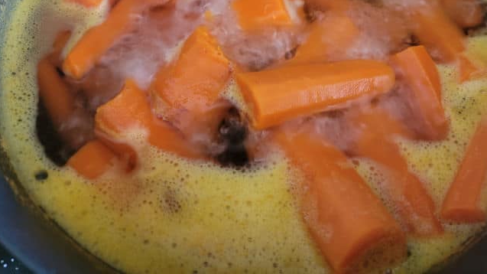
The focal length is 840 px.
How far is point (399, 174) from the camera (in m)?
0.454
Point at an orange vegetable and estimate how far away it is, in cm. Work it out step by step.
Pixel: (310, 89)
Endpoints: (245, 99), (392, 73)
Apparent size = √((392 - 245)² + (99 - 73)²) = 149 px
Actual size ≈ 8.0 cm
Depth = focal length · actual size / apparent size = 840 · 8.0 / 149 = 45.1 cm
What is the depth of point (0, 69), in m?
0.494
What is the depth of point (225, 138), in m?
0.462
